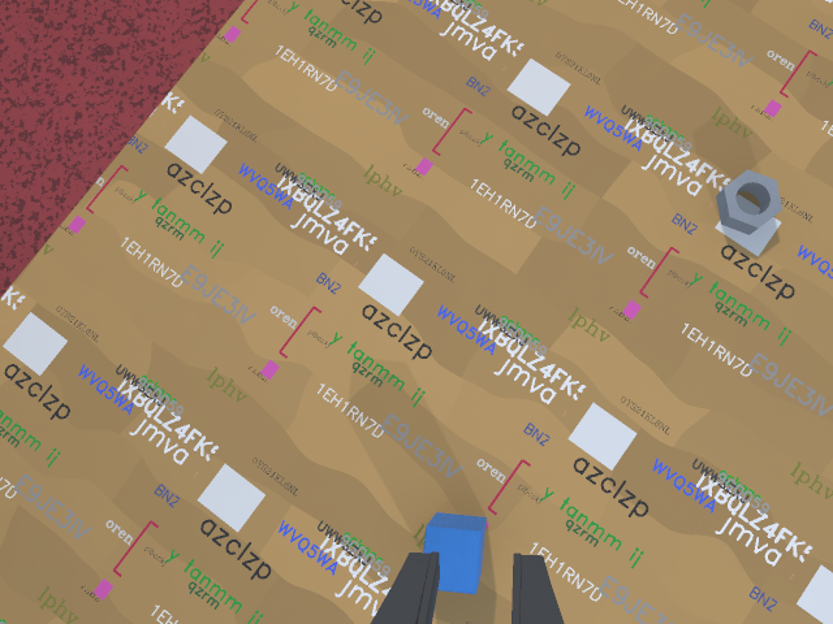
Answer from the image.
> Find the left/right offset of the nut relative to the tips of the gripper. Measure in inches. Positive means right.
6.0
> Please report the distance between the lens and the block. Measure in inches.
13.4
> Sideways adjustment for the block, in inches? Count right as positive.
-1.0
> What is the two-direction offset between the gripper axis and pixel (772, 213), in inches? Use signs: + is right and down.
[6.2, -0.1]
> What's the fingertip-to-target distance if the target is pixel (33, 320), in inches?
16.4
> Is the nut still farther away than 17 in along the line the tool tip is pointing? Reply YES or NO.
NO.
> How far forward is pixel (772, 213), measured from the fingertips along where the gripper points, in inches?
11.7
